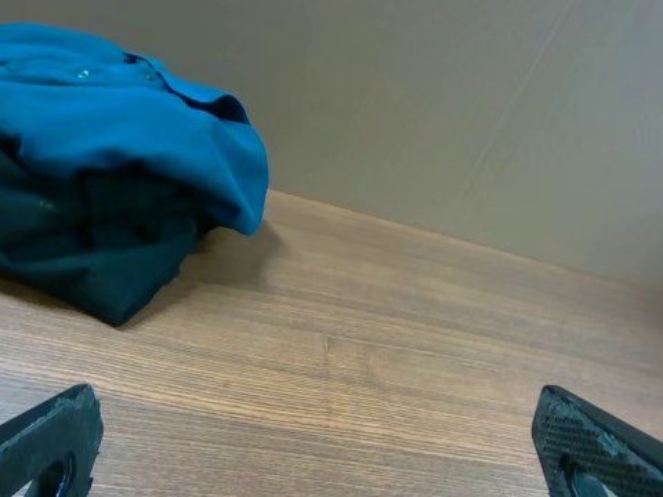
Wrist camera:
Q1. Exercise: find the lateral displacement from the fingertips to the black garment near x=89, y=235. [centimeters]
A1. Left: 16.8 centimeters.

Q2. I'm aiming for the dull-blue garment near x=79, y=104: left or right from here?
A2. Left.

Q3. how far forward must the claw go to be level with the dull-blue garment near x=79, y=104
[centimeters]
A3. 26.2 centimeters.

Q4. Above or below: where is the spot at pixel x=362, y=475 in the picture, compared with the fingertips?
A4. Below.

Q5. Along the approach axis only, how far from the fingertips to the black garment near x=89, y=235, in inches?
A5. 8.8 inches.

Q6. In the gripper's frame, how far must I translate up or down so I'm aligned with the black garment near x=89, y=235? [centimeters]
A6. Down: 6.1 centimeters.

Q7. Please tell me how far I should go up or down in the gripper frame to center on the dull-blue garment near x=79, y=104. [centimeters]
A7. Up: 2.6 centimeters.

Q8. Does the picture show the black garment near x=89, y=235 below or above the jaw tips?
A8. Above.

